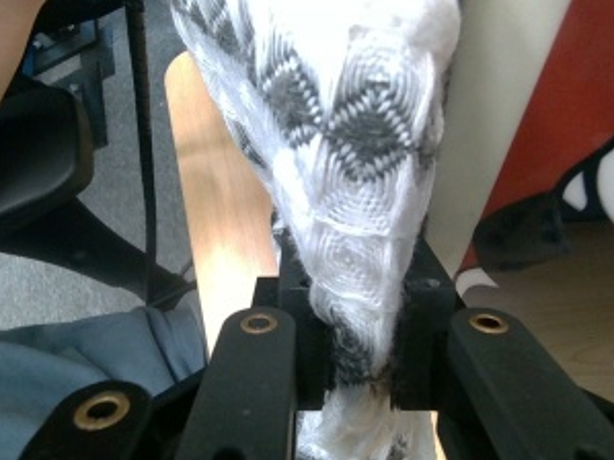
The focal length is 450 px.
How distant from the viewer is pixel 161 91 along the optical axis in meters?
1.223

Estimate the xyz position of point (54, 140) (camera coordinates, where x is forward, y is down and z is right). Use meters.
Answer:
(0.285, -0.057, -0.161)

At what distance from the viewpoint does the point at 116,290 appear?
1111 mm

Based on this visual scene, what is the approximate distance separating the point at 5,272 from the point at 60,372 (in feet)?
3.737

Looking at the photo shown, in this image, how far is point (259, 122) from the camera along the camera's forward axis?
0.070 meters

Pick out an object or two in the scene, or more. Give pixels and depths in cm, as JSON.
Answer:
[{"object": "cloth", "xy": [350, 118], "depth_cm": 5.9}]

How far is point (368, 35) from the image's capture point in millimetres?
56

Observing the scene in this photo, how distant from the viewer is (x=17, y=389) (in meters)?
0.325

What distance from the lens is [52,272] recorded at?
1.201 meters

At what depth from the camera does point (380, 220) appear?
66 millimetres

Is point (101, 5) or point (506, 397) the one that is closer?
point (506, 397)

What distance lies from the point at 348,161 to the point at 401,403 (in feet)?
0.155

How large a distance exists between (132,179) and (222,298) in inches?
37.89

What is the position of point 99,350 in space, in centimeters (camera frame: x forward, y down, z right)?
(37.1, 10.0, -17.2)

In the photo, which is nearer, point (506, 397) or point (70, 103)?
point (506, 397)

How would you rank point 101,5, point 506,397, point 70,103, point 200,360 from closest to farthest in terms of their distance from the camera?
point 506,397 < point 70,103 < point 200,360 < point 101,5

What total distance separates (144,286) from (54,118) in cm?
24.3

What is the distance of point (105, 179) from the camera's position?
1229 mm
